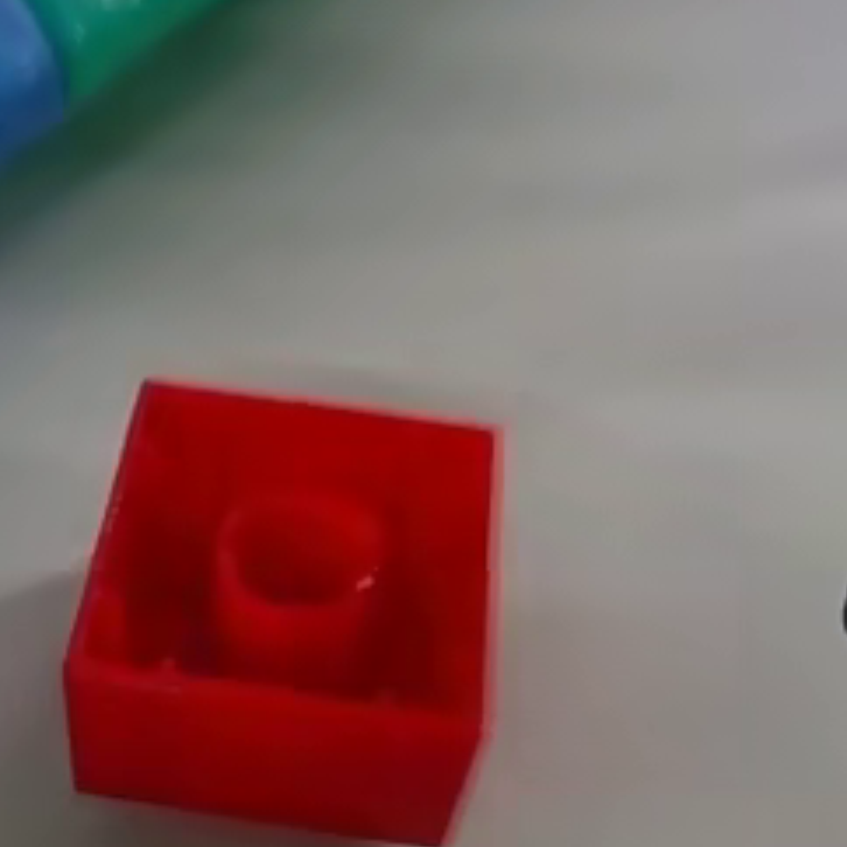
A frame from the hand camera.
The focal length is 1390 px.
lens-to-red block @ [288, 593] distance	10.9 cm
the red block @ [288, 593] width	3.0 cm
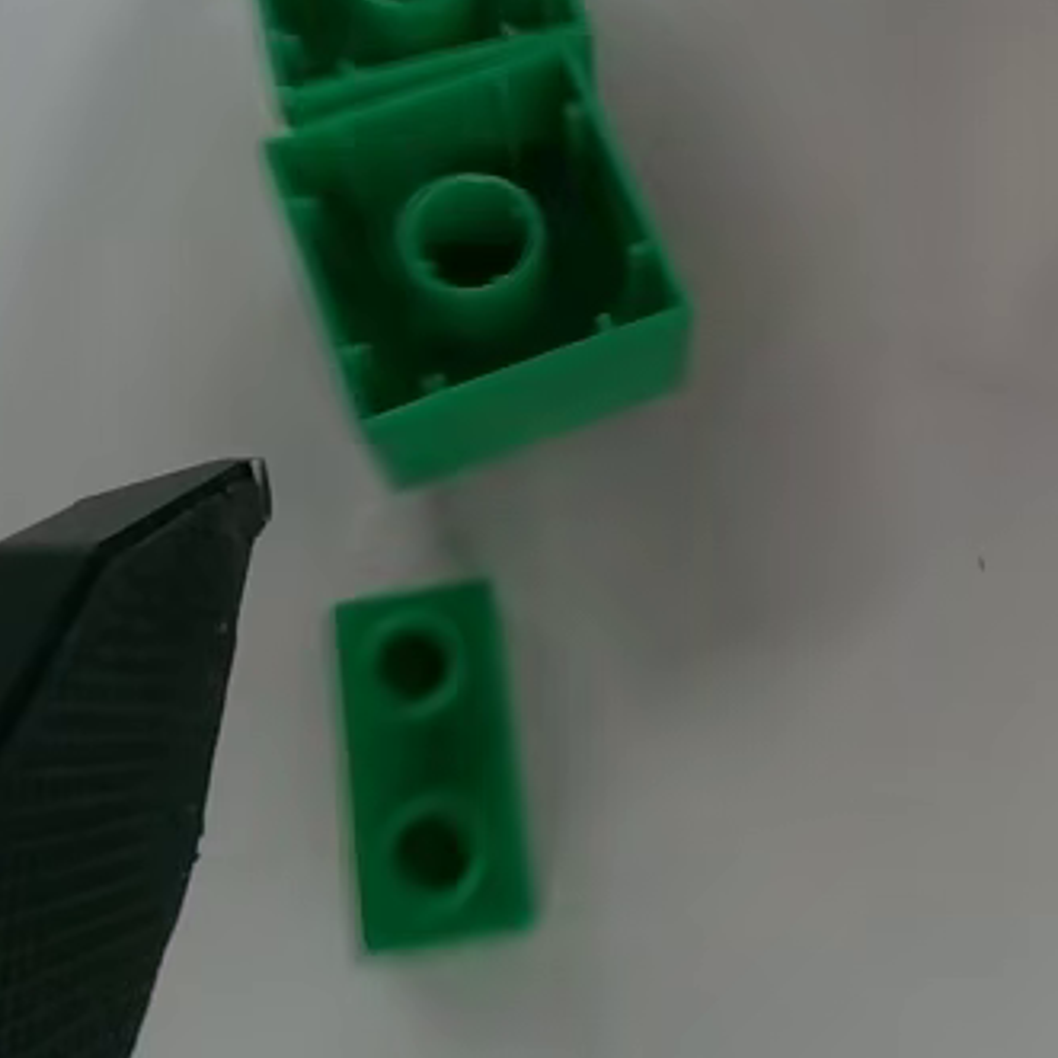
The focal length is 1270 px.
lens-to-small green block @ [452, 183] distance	12.8 cm
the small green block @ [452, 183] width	3.4 cm
